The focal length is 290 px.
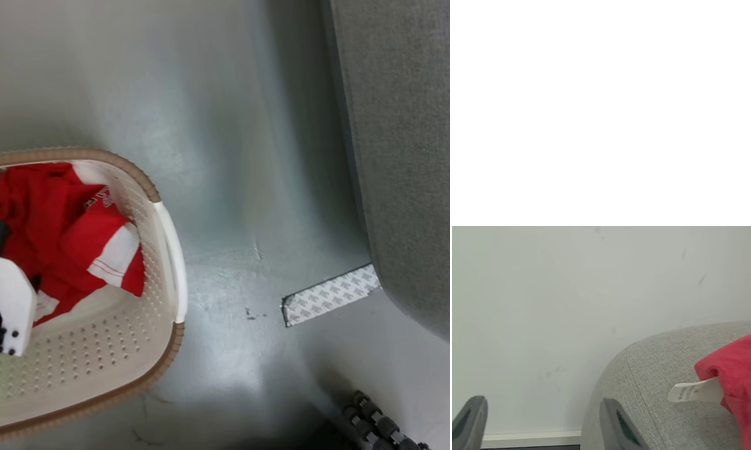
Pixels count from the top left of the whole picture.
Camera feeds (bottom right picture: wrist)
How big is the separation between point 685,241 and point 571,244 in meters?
0.15

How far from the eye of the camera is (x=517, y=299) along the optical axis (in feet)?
1.37

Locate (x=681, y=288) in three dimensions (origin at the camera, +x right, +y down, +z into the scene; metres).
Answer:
(0.110, -0.070, 0.457)

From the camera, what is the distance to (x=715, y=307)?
1.575ft

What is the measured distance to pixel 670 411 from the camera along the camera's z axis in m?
0.20

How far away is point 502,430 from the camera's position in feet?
1.68

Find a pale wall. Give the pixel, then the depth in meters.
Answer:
[465,270], 0.388 meters

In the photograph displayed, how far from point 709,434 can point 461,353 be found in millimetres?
394

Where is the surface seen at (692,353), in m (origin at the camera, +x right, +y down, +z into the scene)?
(0.071, 0.014, 0.250)

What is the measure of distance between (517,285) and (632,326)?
186 mm

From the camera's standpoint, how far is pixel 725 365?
0.526 feet

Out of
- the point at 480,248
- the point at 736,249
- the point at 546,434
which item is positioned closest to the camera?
the point at 480,248

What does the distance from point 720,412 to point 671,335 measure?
0.415ft

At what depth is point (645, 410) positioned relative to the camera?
0.21m

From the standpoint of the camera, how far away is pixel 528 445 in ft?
1.70

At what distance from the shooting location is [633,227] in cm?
41.0

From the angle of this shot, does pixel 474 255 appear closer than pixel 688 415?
No

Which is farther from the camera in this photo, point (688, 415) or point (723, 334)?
point (723, 334)
